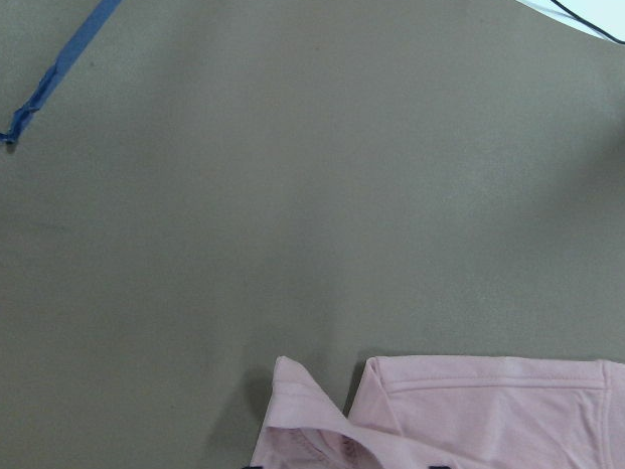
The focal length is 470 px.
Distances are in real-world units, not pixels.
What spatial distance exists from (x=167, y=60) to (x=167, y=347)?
162 mm

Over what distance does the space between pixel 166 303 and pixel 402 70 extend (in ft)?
0.664

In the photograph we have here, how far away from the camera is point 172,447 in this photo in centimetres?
20.7

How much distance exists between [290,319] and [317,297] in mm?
18

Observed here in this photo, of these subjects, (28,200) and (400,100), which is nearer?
(28,200)

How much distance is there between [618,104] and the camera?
1.069 ft

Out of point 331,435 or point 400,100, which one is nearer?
point 331,435

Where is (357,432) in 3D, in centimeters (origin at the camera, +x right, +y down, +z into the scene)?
(2.1, 9.0, 21.3)

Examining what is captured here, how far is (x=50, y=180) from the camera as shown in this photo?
0.775 ft

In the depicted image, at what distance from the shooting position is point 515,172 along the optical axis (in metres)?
0.291

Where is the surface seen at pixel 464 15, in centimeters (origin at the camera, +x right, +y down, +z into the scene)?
(10.6, -15.2, 32.6)

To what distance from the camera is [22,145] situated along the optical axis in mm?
239

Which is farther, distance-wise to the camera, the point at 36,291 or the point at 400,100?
the point at 400,100

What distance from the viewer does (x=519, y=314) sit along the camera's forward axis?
0.852ft

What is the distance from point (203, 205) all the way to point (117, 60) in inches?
3.95

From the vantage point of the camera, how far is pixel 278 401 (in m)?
0.206

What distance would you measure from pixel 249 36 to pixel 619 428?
305 mm

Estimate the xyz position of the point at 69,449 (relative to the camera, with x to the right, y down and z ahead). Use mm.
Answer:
(-104, 92, 200)

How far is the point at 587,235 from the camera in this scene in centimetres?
28.5

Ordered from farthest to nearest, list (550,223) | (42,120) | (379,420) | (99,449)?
(550,223) → (42,120) → (379,420) → (99,449)

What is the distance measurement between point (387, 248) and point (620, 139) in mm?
190

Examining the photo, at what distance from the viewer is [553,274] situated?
0.272 metres

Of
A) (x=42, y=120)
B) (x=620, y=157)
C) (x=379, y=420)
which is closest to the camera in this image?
(x=379, y=420)
